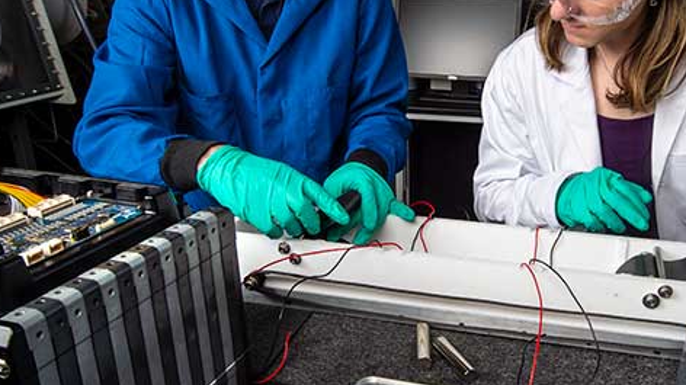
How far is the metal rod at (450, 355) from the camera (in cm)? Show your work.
Edge pixels: (432, 336), (471, 375)
Physical size ≈ 7.0 cm
Size in pixels = √((471 - 432)² + (375 - 336)²) = 55 px
Focal length ≈ 580 px
Depth = focal length · physical size / size in pixels = 580 · 7.0 / 55 = 73.8 cm
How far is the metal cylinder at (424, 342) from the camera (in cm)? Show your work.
Edge pixels: (423, 322), (423, 362)
Physical size ≈ 5.2 cm
Size in pixels = 362 - 322 = 40 px
Depth = focal length · physical size / size in pixels = 580 · 5.2 / 40 = 75.4 cm
